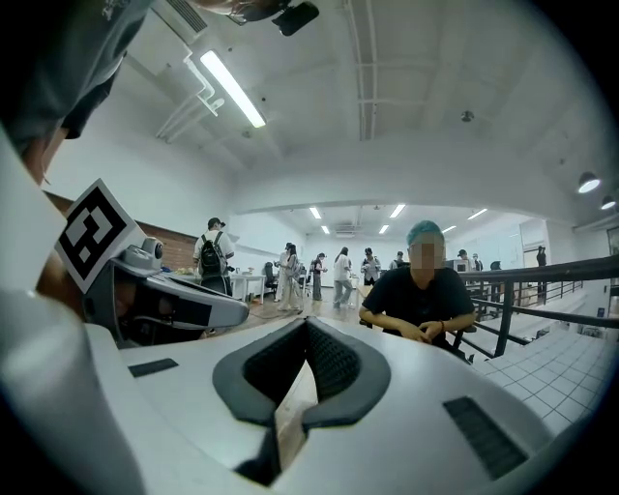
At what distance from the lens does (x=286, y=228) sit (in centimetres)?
547.5

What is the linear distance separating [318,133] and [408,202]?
199.8 centimetres

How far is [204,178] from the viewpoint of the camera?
227.1cm

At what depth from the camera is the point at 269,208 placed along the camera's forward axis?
2.78m

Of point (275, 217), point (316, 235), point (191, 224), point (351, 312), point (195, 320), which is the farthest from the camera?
point (316, 235)

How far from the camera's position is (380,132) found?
216.1 centimetres

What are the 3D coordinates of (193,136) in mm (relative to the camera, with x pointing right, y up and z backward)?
(-1950, 1857, -1794)

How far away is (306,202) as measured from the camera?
8.206 ft

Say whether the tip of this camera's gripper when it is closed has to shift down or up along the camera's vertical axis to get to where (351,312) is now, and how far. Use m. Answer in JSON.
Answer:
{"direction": "down", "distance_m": 1.575}

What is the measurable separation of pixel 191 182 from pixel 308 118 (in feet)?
7.46

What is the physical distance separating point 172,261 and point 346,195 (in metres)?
3.11

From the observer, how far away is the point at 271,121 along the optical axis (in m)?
1.98

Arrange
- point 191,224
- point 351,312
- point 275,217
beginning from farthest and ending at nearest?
1. point 275,217
2. point 351,312
3. point 191,224

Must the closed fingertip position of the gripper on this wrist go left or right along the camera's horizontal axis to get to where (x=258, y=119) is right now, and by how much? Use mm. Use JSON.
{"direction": "left", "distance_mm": 617}

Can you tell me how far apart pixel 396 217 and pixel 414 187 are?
2.91 metres

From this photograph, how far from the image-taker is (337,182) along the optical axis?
2.37m

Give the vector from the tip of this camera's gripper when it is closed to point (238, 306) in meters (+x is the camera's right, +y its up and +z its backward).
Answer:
(-0.060, -0.008, -0.021)

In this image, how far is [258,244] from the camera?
402.0 cm

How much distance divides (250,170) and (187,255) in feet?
7.10

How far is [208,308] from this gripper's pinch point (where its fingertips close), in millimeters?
80

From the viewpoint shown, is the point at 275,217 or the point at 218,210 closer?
the point at 218,210

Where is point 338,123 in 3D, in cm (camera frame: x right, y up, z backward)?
(53.4, 206.6, -204.4)

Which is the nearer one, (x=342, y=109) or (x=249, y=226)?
(x=342, y=109)

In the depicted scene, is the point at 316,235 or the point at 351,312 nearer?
the point at 351,312

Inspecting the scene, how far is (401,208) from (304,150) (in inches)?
118.34

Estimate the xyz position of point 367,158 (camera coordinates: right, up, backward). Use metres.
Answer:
(1.054, 1.507, -2.230)

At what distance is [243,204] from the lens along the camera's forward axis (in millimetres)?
2891
